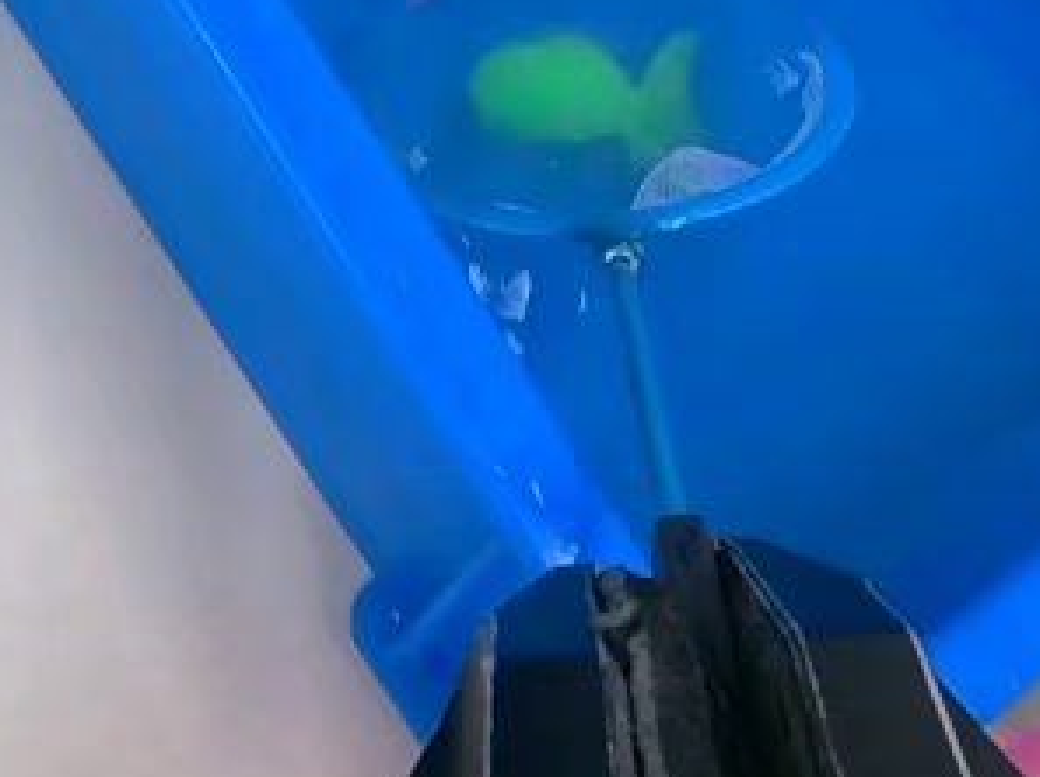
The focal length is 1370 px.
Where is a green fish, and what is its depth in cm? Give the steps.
Location: (555, 92)
Edges: (474, 104), (691, 99)
Apparent span = sqrt((691 - 474)^2 + (104 - 99)^2) = 217 px
True span: about 3.4 cm
Distance = focal length * true span / apparent span = 1370 * 3.4 / 217 = 21.5 cm
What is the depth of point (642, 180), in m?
0.21
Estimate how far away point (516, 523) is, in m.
0.12
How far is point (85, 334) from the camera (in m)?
0.19
